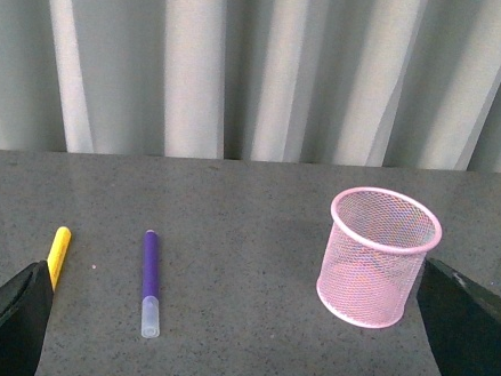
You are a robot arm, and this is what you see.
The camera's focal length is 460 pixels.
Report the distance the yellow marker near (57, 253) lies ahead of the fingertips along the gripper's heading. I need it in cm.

28.7 centimetres

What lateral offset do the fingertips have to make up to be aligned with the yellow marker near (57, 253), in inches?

left: 5.5 inches

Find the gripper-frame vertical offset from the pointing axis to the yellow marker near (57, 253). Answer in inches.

down: 8.8 inches

